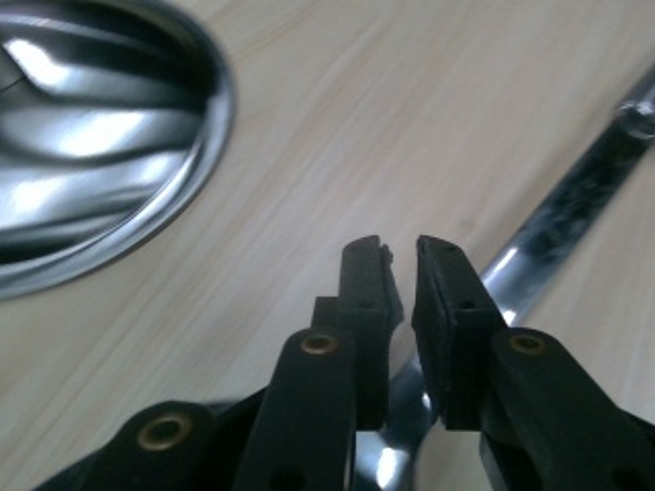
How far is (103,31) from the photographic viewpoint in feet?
0.615

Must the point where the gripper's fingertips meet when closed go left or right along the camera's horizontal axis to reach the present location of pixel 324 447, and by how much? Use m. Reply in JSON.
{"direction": "left", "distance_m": 0.017}

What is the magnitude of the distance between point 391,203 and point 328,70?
2.66 inches

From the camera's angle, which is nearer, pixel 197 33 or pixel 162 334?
pixel 162 334

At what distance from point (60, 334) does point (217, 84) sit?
4.11 inches

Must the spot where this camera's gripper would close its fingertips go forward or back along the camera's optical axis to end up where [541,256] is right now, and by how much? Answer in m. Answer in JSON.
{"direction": "forward", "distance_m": 0.034}

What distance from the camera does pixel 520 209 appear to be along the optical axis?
0.517 ft

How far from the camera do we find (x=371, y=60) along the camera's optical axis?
0.188 meters

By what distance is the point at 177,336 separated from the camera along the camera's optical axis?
138mm

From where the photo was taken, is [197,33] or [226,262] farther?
[197,33]

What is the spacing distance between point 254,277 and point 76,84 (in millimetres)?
106

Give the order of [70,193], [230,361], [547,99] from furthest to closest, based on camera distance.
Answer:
[547,99], [70,193], [230,361]

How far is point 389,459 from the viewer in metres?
0.123

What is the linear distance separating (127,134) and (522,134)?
0.494ft

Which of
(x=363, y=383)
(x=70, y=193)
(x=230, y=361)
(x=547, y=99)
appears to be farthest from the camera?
(x=547, y=99)

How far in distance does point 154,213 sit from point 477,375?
119mm

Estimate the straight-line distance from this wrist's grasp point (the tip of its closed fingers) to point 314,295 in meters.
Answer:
0.039

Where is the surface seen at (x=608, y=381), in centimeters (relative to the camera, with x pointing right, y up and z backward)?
(8.7, -4.2, -13.2)

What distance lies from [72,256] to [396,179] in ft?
0.364

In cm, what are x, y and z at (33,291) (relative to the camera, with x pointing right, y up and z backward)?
(-9.1, -1.4, -14.4)

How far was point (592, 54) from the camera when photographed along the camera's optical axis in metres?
0.192

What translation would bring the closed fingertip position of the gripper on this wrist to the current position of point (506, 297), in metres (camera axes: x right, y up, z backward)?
(0.041, -0.009, -0.028)

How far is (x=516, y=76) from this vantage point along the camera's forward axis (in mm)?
186

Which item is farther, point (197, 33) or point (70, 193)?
point (197, 33)

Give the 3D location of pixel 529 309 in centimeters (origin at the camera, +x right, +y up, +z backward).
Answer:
(6.6, -2.1, -14.1)

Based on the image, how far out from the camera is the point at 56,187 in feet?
0.517

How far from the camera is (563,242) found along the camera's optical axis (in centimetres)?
14.9
